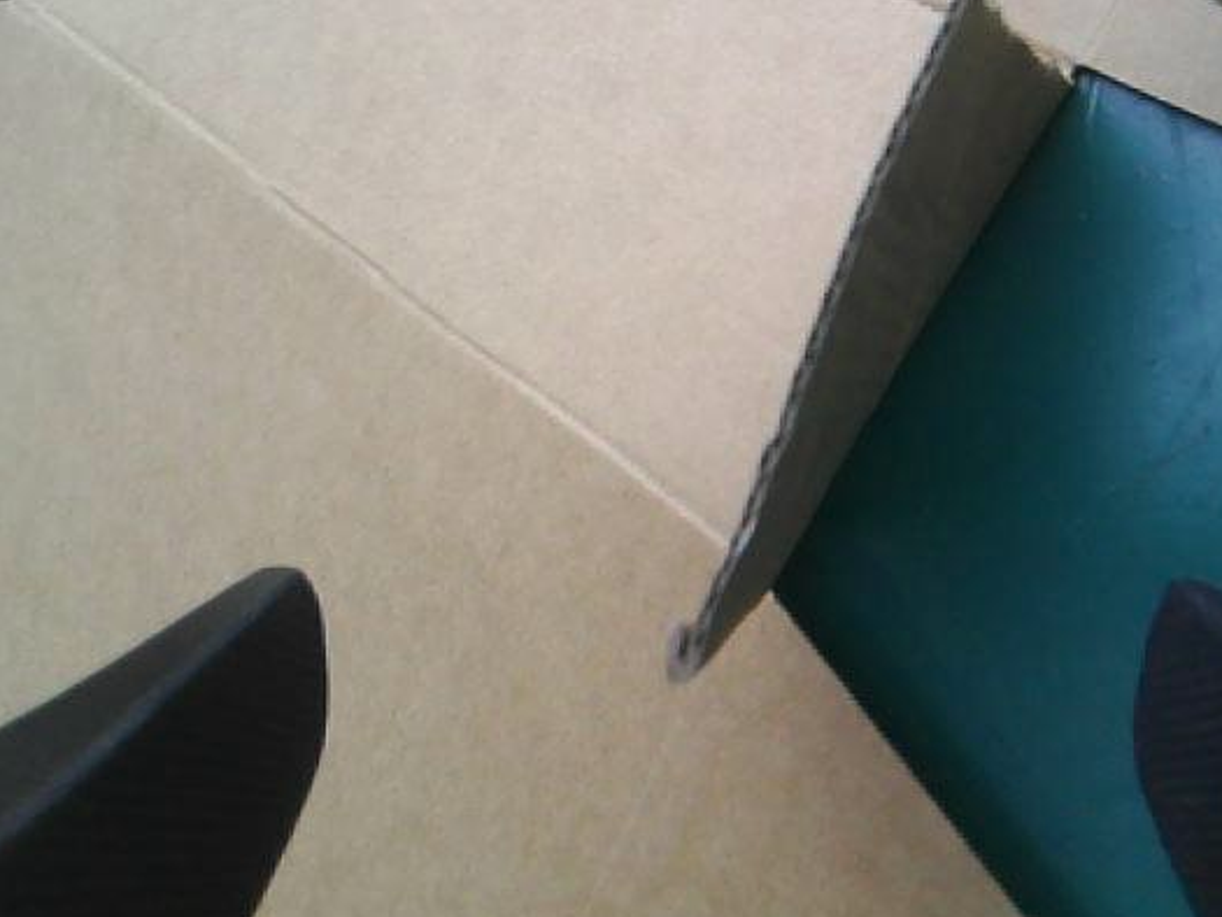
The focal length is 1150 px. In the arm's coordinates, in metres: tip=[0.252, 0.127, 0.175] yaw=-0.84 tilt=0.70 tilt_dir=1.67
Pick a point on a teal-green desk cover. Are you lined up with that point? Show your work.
Teal-green desk cover: pixel (1185, 366)
Where the gripper would land if it went straight down: (1011, 563)
Offset right in the picture ≈ 0.026 m
Offset up in the picture ≈ 0.033 m
Picture right, in the arm's axes = (cos(yaw), sin(yaw)) = (cos(-0.84), sin(-0.84)) = (0.667, -0.745)
Picture up, in the arm's axes = (-sin(yaw), cos(yaw)) = (0.745, 0.667)
Move = offset right · picture right + offset up · picture up = 0.026 · (0.667, -0.745) + 0.033 · (0.745, 0.667) = (0.042, 0.003) m
New position = tip + move = (0.252, 0.127) + (0.042, 0.003) = (0.294, 0.130) m
Length of the move = √(0.042² + 0.003²) = 0.042 m
Lined up (within 0.02 m)? 0.042 ≥ 0.02, so no
